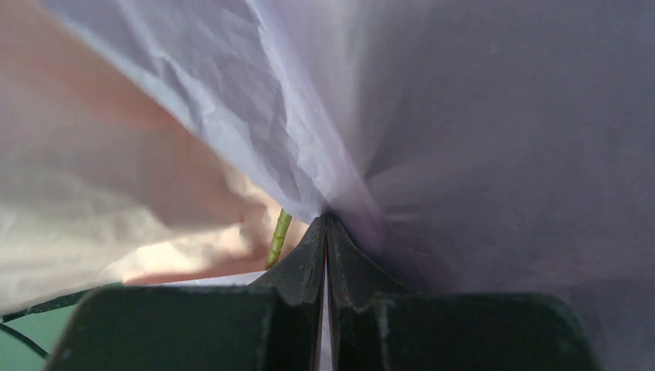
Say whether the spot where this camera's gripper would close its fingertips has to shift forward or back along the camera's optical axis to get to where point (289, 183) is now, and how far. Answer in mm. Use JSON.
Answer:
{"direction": "forward", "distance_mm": 38}

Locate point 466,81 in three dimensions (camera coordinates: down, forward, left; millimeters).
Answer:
(-35, 112, -46)

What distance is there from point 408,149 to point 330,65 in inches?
2.11

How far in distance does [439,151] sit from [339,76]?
56mm

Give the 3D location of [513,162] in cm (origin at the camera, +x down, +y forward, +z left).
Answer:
(-0.8, 11.1, -6.1)

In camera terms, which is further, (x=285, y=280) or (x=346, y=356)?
(x=285, y=280)

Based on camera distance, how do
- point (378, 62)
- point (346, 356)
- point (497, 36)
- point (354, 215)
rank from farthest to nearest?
point (354, 215) > point (378, 62) > point (497, 36) > point (346, 356)

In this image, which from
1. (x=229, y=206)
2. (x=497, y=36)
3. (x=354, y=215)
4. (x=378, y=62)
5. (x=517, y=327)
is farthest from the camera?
(x=229, y=206)

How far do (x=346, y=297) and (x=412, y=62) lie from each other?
92 millimetres

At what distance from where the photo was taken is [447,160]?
12.5 cm

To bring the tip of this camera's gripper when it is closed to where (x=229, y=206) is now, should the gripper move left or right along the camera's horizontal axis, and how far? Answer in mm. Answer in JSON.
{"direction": "left", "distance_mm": 67}

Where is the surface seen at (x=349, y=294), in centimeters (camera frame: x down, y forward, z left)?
(2.3, 7.0, -0.4)

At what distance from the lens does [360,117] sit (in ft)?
0.482

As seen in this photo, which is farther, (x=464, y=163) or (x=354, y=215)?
(x=354, y=215)

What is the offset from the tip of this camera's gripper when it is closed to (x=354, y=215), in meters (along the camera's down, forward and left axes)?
(-0.002, 0.019, -0.014)

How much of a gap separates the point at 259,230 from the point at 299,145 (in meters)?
0.076

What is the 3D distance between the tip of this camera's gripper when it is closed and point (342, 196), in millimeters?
24

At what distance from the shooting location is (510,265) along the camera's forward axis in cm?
12.3

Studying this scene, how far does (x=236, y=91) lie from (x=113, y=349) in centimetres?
17.3

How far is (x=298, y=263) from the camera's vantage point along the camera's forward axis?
0.302 feet

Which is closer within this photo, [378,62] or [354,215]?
[378,62]

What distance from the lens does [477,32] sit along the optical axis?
105mm

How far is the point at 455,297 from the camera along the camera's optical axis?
33mm

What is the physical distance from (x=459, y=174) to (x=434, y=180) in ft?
0.034

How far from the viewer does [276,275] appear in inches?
3.31

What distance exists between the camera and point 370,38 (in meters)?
0.132

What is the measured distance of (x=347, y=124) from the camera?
0.154 meters
